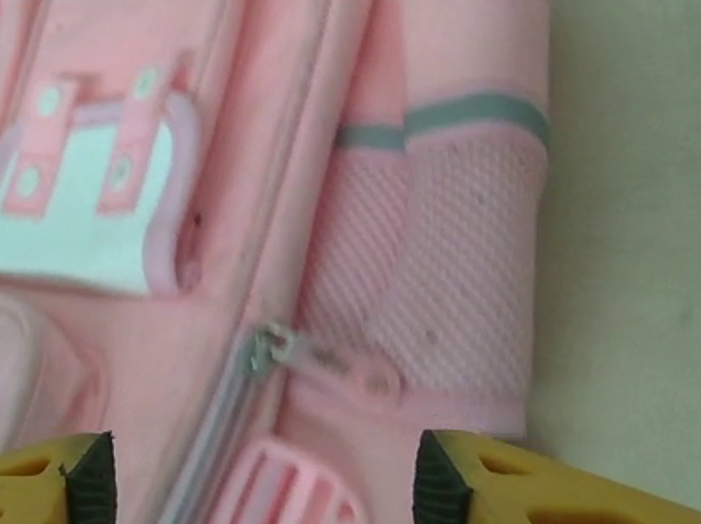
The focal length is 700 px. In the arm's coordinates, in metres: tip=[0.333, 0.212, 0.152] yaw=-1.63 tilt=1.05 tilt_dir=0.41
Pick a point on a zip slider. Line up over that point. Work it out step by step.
Zip slider: at (265, 350)
Where the gripper would land: (577, 502)
Offset right in the image: about -0.055 m
Offset up in the image: about 0.039 m
Image right, in the arm's axes = (cos(yaw), sin(yaw)) = (cos(-1.63), sin(-1.63)) = (-0.059, -0.998)
Image up, in the arm's axes = (-sin(yaw), cos(yaw)) = (0.998, -0.059)
Move = offset right * image right + offset up * image up = -0.055 * (-0.059, -0.998) + 0.039 * (0.998, -0.059) = (0.042, 0.053) m
Goal = tip + move = (0.333, 0.212) + (0.042, 0.053) = (0.375, 0.265) m
Length of the move = sqrt(0.042^2 + 0.053^2) = 0.068 m
Lined up already (within 0.02 m)? 0.068 >= 0.02, so no
